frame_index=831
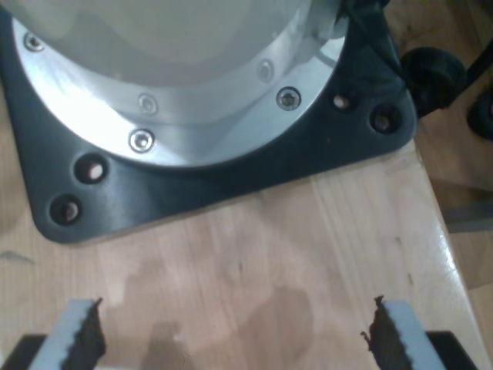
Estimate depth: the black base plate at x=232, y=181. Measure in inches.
6.8

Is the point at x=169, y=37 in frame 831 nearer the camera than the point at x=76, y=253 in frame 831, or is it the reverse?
point at x=169, y=37 in frame 831

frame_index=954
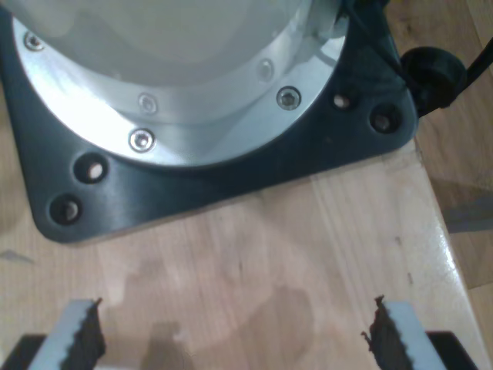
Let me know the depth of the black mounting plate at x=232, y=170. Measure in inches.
6.8

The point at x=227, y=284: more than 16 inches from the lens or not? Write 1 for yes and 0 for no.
0

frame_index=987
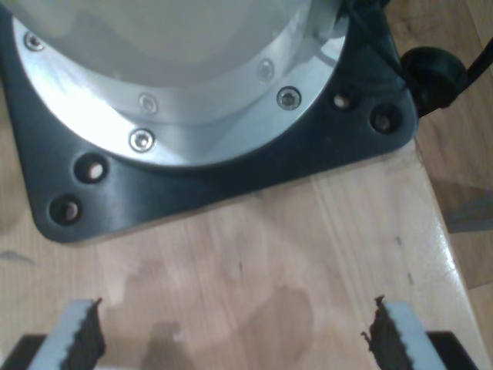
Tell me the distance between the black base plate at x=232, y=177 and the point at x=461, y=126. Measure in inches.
35.9

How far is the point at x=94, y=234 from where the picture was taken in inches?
6.7

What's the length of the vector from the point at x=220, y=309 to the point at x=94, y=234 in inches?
2.1

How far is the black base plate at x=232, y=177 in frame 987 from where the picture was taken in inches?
6.8

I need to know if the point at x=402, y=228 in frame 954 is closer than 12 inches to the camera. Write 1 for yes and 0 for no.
1

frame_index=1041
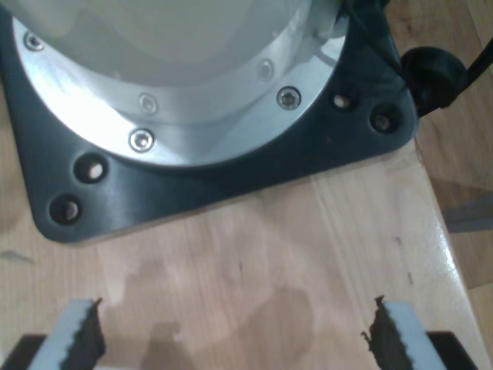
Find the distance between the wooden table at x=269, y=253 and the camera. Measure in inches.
6.9

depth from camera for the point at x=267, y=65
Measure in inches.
5.8

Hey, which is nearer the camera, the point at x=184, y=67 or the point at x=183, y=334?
point at x=184, y=67

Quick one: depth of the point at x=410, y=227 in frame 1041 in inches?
6.9

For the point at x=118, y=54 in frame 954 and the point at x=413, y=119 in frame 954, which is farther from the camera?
point at x=413, y=119 in frame 954

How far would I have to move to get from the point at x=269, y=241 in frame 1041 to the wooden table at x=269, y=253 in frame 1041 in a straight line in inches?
0.2

